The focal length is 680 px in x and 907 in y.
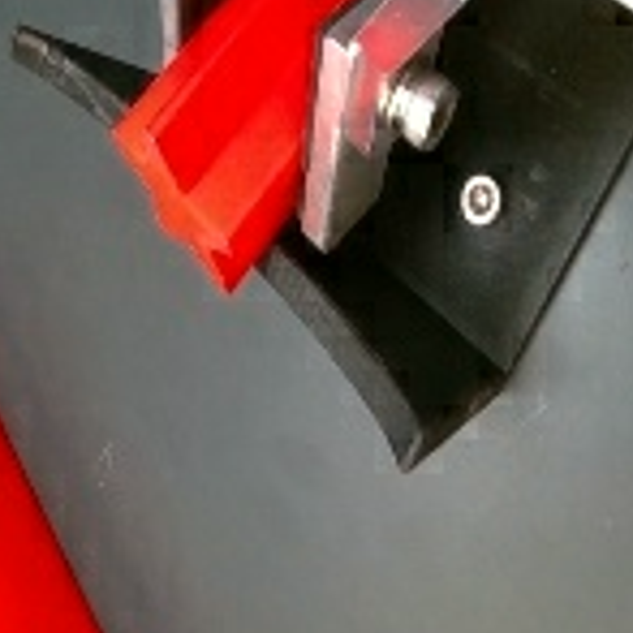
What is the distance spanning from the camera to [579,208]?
16.8cm

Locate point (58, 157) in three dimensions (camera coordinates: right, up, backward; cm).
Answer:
(-10.0, 4.6, -25.0)

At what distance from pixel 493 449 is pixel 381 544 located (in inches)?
1.53

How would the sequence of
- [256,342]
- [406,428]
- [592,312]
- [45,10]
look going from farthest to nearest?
[45,10]
[256,342]
[592,312]
[406,428]

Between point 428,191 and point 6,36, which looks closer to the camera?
point 428,191

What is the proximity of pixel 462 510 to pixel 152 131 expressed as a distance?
0.118m

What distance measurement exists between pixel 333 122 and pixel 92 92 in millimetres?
70

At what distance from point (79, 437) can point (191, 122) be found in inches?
6.20

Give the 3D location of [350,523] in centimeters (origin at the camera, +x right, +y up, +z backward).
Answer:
(1.0, -4.5, -20.4)

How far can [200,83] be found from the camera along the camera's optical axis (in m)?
0.122

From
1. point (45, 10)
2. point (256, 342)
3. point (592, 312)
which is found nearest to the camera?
point (592, 312)

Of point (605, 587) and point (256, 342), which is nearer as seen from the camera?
point (605, 587)

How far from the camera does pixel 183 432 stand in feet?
0.752

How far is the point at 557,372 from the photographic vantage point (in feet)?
0.584

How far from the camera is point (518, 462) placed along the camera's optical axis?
183 millimetres

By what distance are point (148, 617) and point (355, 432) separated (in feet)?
0.319

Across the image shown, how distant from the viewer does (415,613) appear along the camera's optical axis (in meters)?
0.197

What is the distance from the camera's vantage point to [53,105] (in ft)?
0.820

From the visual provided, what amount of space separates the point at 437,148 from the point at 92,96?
0.292 feet

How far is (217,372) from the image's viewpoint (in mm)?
222

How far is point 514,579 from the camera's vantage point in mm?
185

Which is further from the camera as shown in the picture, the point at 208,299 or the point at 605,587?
the point at 208,299

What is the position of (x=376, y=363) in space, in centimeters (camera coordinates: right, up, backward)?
(1.1, -0.6, -12.9)
